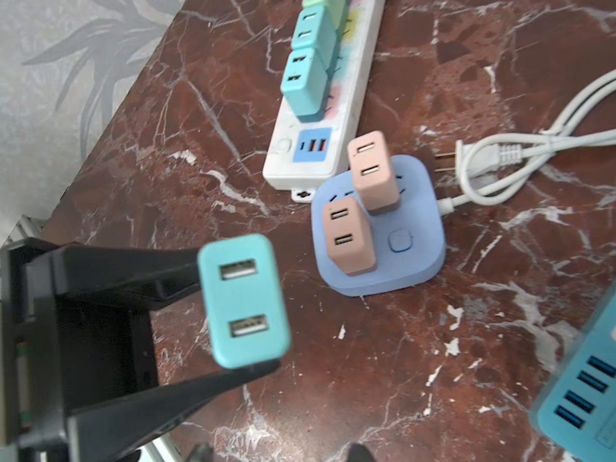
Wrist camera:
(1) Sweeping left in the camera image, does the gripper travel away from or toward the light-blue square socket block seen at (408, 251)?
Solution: away from
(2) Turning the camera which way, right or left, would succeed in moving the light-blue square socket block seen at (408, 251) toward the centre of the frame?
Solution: right
